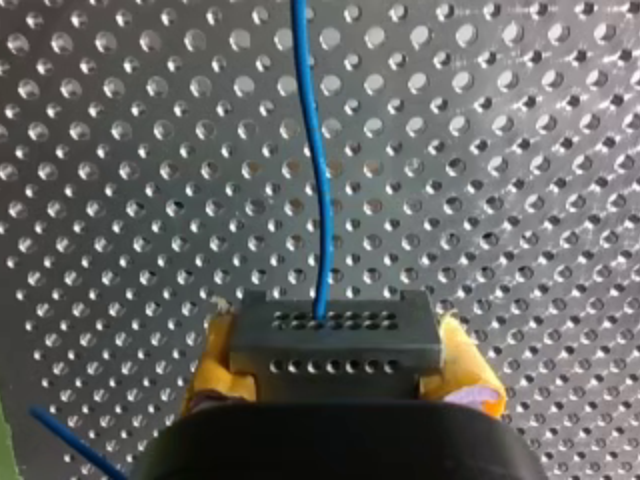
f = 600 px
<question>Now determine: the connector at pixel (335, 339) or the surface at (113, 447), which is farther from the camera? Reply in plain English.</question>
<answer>Probably the surface at (113, 447).</answer>
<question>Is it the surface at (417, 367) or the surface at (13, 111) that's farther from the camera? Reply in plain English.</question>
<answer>Farther: the surface at (13, 111)</answer>
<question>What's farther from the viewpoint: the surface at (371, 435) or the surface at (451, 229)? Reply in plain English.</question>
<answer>That would be the surface at (451, 229).</answer>
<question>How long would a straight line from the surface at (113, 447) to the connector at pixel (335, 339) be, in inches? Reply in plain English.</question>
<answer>They're about 12.4 inches apart.</answer>
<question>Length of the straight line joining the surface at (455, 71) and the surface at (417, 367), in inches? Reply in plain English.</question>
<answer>It's about 7.5 inches.</answer>
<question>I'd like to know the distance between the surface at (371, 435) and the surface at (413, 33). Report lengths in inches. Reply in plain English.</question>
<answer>8.8 inches</answer>
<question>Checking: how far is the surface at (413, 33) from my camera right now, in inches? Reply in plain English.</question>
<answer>It's roughly 10.6 inches from the lens.</answer>
